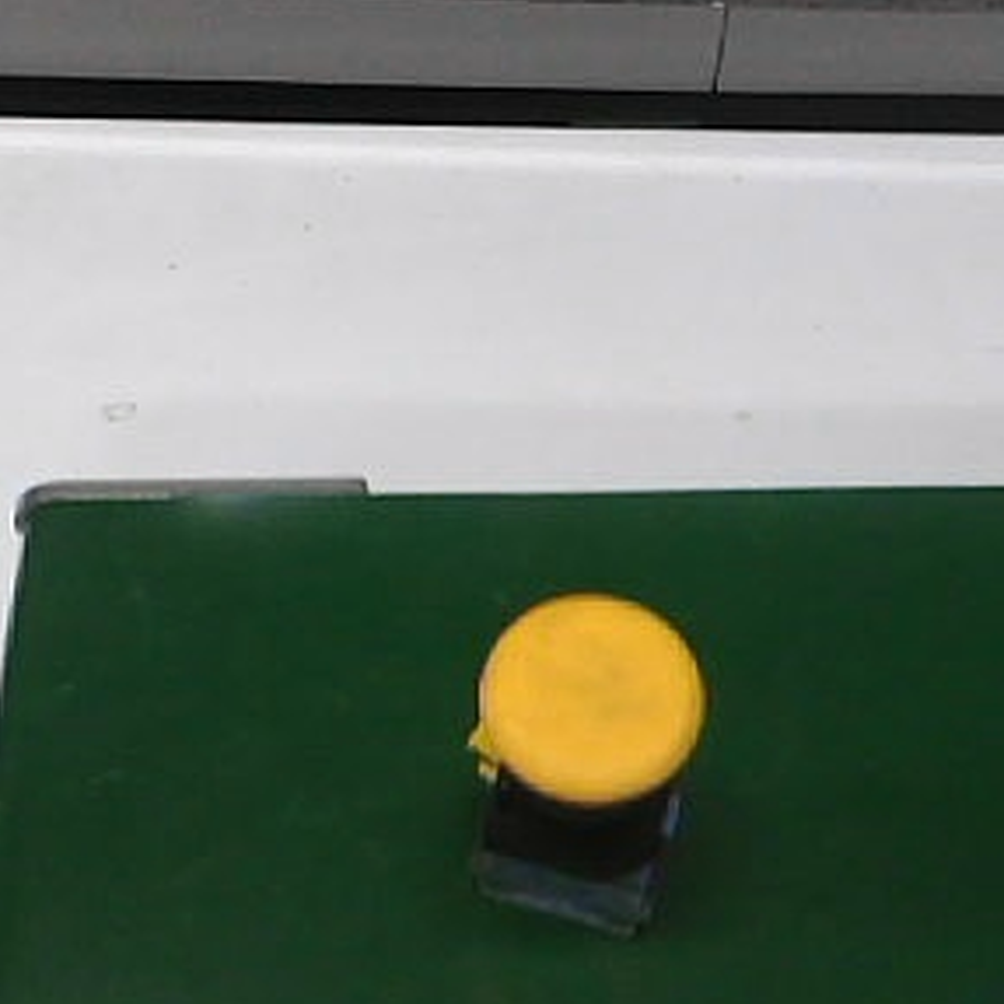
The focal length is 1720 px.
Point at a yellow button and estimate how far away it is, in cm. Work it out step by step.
Pixel: (592, 690)
Edges: (480, 686), (705, 714)
Span in pixels = sqrt((705 - 480)**2 + (714 - 686)**2) = 227 px
Real span ~ 4.0 cm
Depth = focal length * real span / span in pixels = 1720 * 4.0 / 227 = 30.3 cm
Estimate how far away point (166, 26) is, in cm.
53.8
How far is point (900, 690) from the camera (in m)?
0.378
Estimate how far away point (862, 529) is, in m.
0.401
